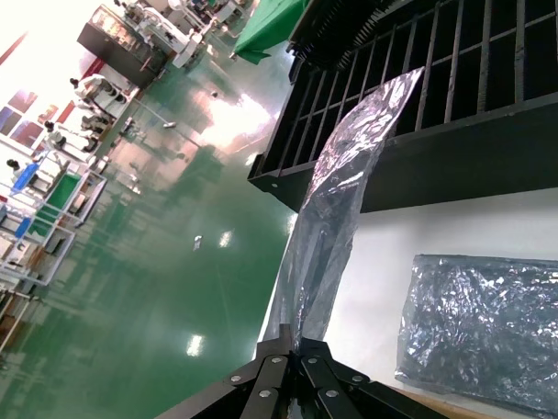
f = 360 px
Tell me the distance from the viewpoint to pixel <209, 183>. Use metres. 3.40
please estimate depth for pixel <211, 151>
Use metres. 3.76
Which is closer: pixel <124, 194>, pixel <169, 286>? pixel <169, 286>
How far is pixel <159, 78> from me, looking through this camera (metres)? 7.46
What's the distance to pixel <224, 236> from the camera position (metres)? 2.75
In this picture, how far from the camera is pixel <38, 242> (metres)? 5.37
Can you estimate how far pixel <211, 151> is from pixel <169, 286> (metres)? 1.49
